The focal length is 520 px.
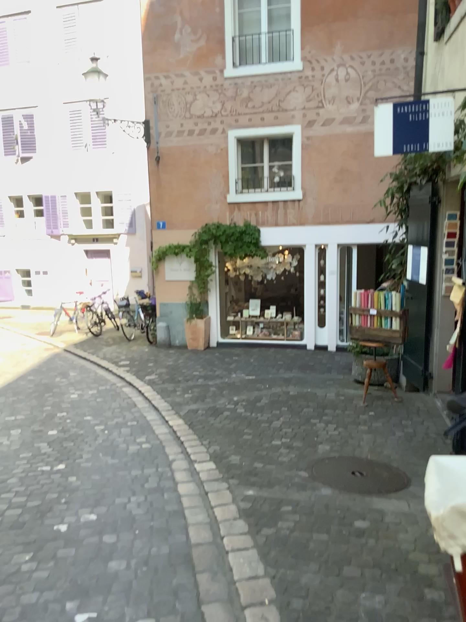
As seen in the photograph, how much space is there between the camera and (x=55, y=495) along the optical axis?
3.47 m

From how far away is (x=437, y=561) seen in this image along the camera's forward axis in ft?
8.20

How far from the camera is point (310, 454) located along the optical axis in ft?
13.7

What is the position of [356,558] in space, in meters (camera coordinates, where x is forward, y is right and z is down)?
(2.51, 0.60, 1.22)

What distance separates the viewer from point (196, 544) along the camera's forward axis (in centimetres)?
274

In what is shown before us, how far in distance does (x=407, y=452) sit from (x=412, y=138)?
2.63m

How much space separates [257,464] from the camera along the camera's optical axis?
392 cm

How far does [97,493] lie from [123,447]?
971 mm

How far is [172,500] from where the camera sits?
333 cm

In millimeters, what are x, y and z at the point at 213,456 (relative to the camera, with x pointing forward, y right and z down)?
(4141, -164, 1185)

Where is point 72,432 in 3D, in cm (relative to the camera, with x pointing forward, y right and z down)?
(489, -153, 117)

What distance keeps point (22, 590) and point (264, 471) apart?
183cm

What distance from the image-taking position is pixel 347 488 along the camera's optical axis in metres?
3.43

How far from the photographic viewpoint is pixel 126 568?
2.53 meters

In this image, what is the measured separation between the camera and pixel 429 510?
1.38m
